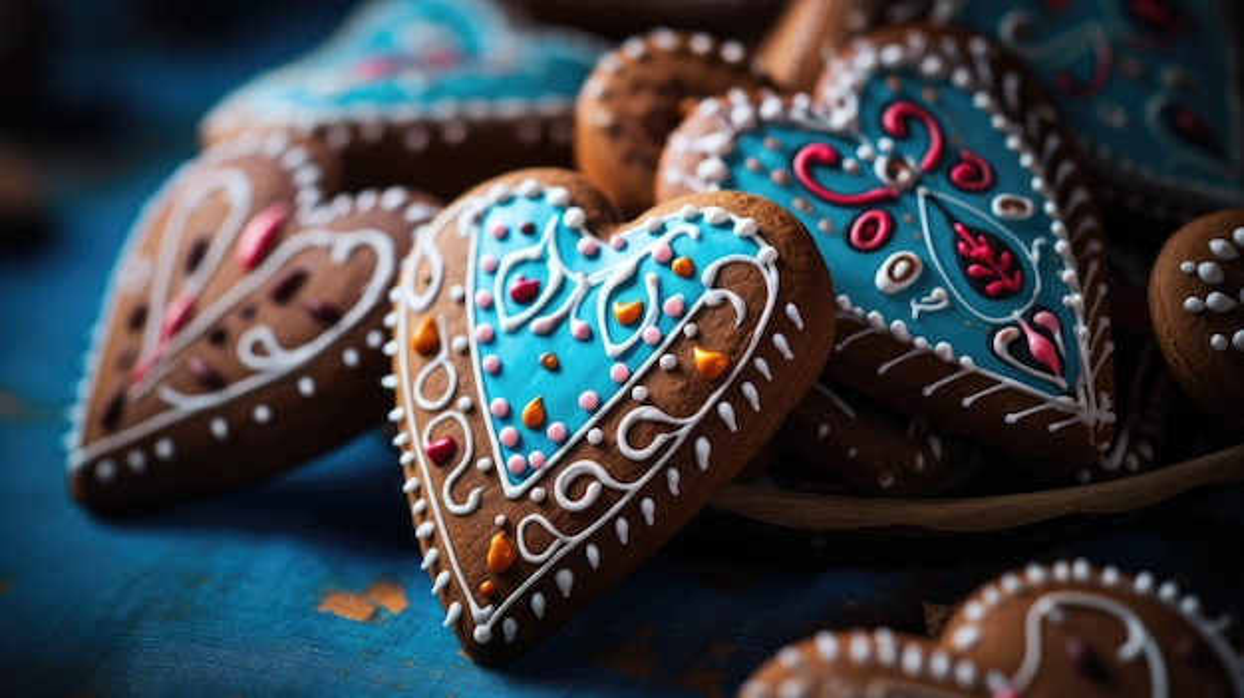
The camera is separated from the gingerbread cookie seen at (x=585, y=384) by 331 mm.
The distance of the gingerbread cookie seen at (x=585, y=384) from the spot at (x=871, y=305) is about 54 mm.
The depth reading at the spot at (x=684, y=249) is 333 mm.
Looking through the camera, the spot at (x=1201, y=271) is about 335 mm away.
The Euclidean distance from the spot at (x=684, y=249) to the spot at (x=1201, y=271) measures 94 mm.
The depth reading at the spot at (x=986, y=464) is 360 mm.
